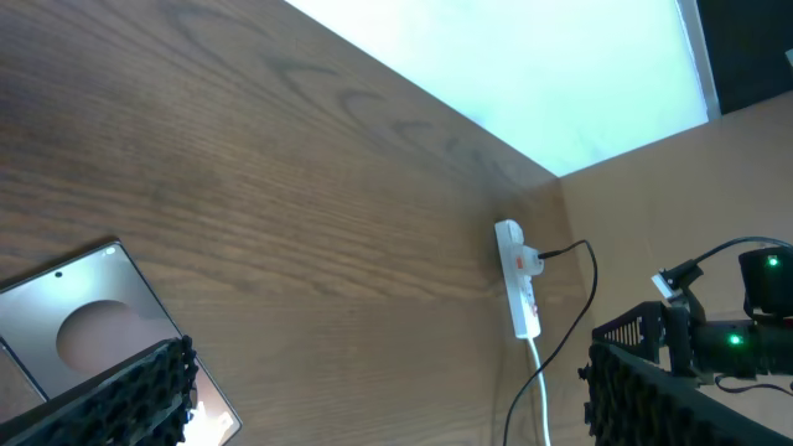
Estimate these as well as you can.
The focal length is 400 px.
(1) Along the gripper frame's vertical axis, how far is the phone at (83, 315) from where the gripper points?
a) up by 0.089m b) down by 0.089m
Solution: b)
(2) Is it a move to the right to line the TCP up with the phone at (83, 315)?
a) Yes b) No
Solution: b)
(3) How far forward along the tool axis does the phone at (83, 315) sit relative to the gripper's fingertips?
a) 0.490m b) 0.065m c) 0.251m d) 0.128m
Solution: d)
